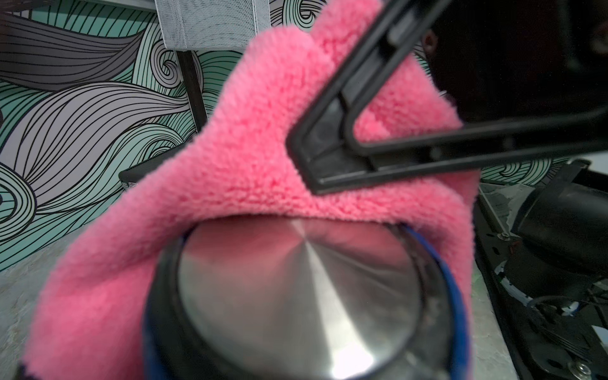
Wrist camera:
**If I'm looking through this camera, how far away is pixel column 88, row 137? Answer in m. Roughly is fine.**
Roughly 0.47 m

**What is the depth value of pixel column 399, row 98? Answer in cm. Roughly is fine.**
Roughly 5 cm

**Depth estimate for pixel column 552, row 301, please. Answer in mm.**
Roughly 233 mm

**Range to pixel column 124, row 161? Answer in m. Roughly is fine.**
Roughly 0.54 m

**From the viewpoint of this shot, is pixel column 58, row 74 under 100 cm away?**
Yes

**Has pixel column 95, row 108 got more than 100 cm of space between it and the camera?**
No

